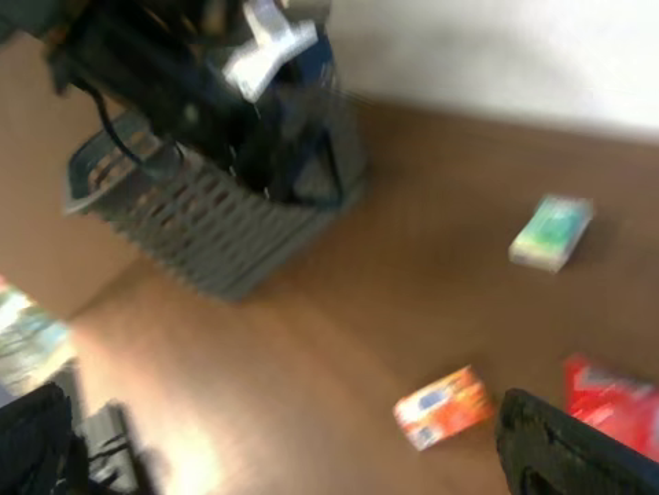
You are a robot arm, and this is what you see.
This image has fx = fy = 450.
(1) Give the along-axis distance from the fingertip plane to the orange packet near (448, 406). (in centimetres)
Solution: 22.6 cm
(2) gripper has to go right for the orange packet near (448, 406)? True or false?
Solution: true
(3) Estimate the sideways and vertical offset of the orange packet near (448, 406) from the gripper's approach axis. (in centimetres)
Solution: right: 14.5 cm and down: 22.0 cm
